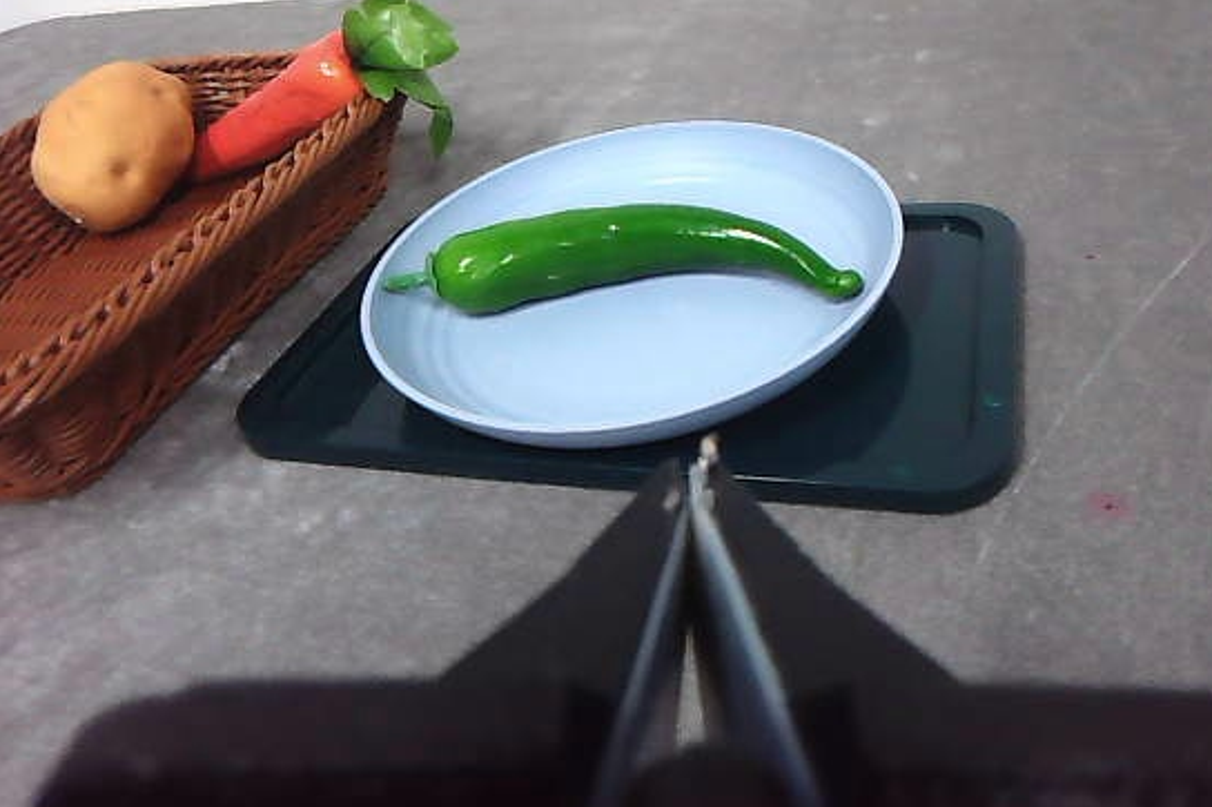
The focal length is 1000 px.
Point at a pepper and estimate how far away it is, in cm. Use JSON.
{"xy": [618, 250], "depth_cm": 38.0}
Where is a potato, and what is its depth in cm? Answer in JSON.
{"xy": [114, 141], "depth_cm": 45.3}
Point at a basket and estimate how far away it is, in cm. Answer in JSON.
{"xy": [116, 322], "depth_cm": 31.9}
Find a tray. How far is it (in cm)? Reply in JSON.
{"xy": [941, 409], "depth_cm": 31.2}
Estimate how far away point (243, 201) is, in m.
0.380
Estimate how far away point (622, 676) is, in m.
0.079
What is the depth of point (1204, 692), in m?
0.228
